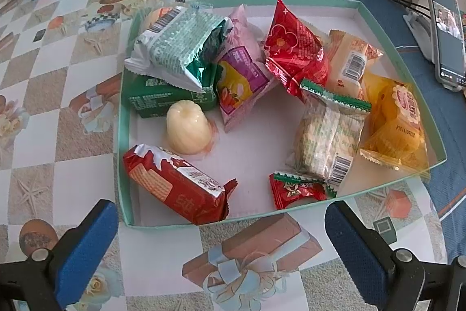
Which way must the shallow teal tray at (368, 35) move to reach the red biscuit pack, left or right?
(A) left (B) right
-> A
The shallow teal tray at (368, 35) is the goal; which way does the red biscuit pack move relative to the camera: farther or closer?
(A) farther (B) closer
-> A
Seen from the wrist camera, is moving the pale jelly cup toward the shallow teal tray at (368, 35) a move to the right or to the left?
(A) right (B) left
-> A
